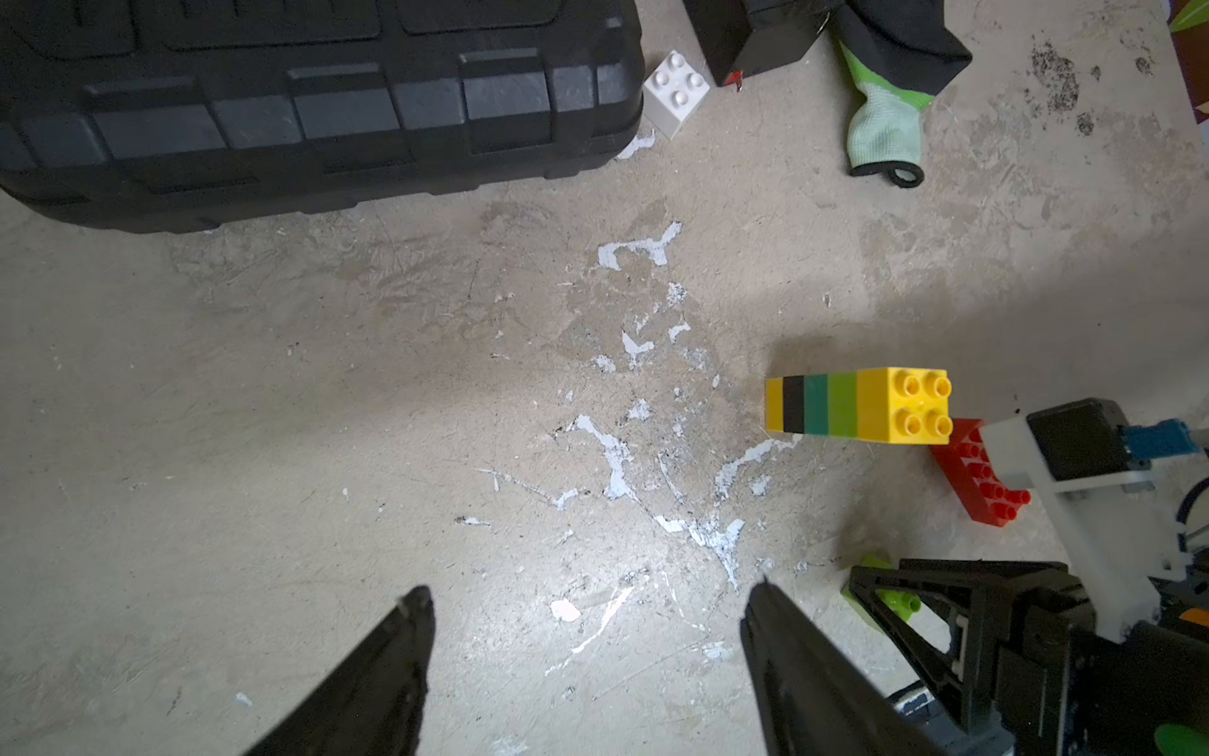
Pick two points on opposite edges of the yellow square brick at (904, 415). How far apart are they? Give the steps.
Actual size ≈ 3.1 cm
Opposite edges: (904, 368), (904, 443)
Apparent size = 443 - 368 = 75 px
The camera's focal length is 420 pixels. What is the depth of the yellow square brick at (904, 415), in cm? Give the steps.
Distance = focal length * actual size / apparent size = 420 * 3.1 / 75 = 17.4 cm
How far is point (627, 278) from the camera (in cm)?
26.8
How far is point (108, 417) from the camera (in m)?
0.21
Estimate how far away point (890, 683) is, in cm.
28.5
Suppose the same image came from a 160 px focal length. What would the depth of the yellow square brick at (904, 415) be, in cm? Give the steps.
Distance = focal length * actual size / apparent size = 160 * 3.1 / 75 = 6.6 cm
